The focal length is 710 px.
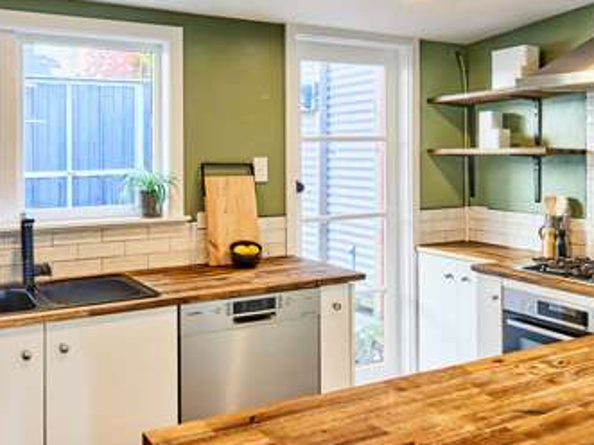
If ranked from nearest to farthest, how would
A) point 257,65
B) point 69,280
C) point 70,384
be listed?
point 70,384
point 69,280
point 257,65

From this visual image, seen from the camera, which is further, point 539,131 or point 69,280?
point 539,131

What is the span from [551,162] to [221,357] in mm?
2205

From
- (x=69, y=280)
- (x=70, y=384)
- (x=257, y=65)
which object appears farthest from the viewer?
(x=257, y=65)

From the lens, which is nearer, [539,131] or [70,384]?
[70,384]

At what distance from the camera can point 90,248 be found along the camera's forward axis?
329 centimetres

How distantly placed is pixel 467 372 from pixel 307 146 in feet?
8.11

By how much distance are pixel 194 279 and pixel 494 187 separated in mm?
2107

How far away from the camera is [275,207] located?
12.6 feet

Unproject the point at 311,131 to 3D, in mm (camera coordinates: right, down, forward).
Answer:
(81, -504, 4100)

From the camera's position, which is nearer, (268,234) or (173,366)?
(173,366)

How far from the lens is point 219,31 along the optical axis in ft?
12.0

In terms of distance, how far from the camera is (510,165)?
425cm

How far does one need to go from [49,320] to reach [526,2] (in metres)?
2.68

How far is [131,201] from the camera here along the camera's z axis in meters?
3.50

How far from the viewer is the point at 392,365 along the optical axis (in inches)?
173

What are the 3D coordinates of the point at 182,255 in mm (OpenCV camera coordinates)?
(-567, 170, 3529)

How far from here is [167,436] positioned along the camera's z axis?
1.39 meters

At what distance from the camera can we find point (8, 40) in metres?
3.13

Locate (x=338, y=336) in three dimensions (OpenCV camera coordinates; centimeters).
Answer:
(19, 53, 325)

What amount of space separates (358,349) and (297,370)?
4.01ft

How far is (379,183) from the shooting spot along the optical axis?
438 cm

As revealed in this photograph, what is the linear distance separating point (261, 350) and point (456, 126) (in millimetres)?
2188
